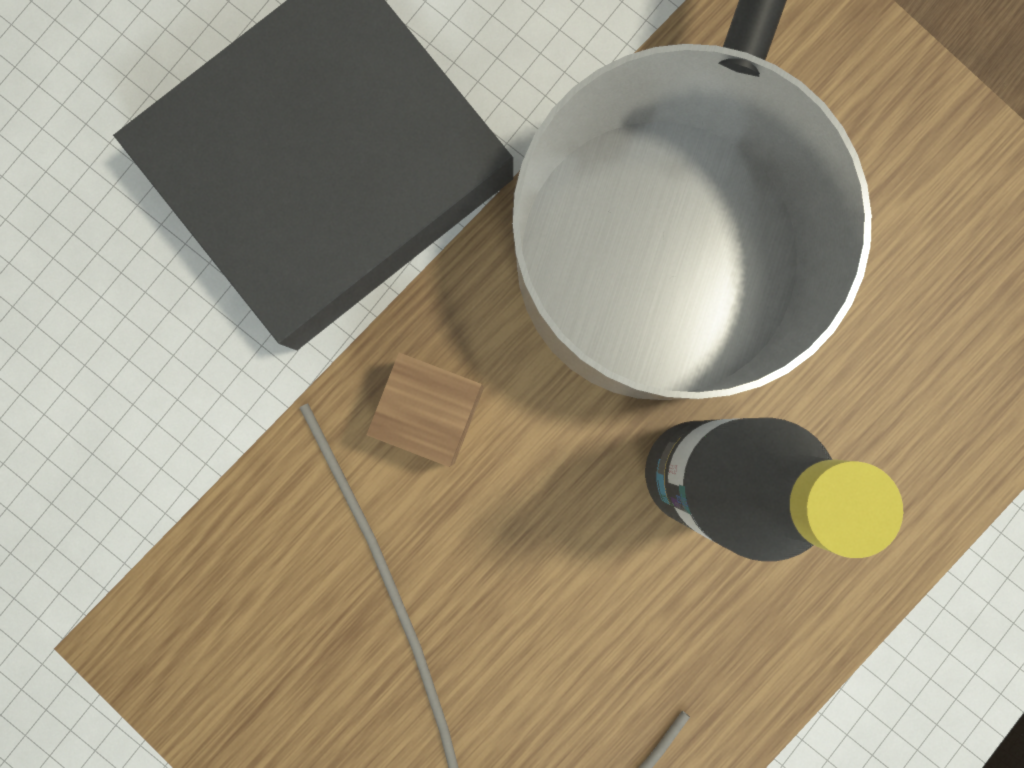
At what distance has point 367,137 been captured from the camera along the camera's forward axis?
1.541ft

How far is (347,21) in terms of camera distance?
473mm

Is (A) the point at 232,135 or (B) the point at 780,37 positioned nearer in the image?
(A) the point at 232,135

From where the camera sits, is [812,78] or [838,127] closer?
[838,127]

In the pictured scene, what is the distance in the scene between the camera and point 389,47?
47.2 cm

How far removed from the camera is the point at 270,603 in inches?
19.66

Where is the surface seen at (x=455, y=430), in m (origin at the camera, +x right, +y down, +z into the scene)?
(-0.030, 0.024, 0.458)

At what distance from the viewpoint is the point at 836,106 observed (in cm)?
51.5

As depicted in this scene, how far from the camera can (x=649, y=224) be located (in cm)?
50.7

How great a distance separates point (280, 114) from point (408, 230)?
0.09 metres

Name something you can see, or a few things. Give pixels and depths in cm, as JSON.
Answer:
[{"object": "pot", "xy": [691, 219], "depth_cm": 50.7}, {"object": "box", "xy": [317, 159], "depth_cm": 46.9}]

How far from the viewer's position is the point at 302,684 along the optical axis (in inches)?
19.57

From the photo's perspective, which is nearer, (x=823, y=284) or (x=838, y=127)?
(x=838, y=127)

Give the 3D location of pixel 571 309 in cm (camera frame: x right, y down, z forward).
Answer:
(3.4, -4.3, 50.4)

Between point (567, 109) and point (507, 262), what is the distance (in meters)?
0.11

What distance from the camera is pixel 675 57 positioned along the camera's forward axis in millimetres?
426

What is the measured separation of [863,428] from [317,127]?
349 millimetres

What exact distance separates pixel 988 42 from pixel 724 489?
121.8cm
